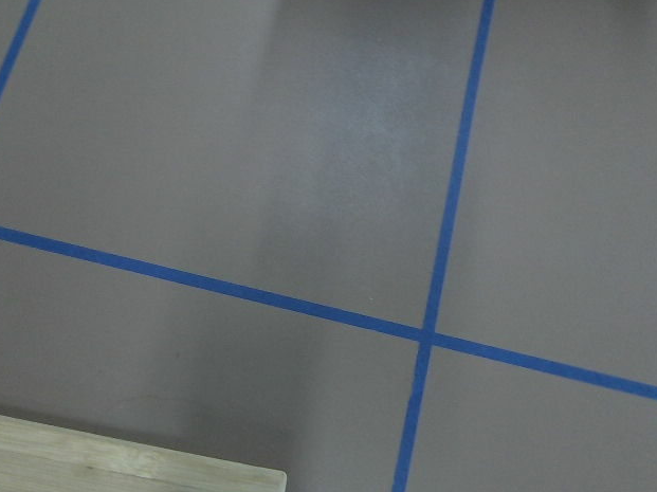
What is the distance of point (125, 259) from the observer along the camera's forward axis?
0.392 metres

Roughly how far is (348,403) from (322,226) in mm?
141

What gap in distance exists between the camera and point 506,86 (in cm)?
43.5

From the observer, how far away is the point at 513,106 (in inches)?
16.94

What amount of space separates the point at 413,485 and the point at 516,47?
0.383 m

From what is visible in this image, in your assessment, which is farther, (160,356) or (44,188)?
(44,188)

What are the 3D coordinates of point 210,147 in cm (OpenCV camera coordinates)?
(-10.1, -8.4, 41.6)

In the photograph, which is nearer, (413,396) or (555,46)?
(413,396)

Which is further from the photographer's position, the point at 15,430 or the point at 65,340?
the point at 65,340

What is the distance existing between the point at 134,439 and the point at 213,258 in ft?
0.481

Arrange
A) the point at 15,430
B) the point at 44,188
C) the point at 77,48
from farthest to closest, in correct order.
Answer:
the point at 77,48, the point at 44,188, the point at 15,430

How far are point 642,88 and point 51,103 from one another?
0.523 m

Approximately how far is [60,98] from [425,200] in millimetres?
328

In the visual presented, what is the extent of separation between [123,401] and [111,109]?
0.803 ft

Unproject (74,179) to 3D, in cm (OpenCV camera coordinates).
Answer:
(-21.3, -5.6, 40.7)

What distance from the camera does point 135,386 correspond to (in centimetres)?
37.0

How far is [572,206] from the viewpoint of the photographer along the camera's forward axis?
41.0 centimetres

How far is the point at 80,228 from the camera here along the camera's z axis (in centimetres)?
39.8

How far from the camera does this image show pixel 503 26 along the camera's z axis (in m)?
0.449

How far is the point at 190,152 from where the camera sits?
16.32 inches

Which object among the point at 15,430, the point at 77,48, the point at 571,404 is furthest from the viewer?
the point at 77,48

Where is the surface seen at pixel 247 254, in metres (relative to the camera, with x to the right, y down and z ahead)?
(-0.066, 0.007, 0.396)

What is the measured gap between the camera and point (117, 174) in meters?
0.409
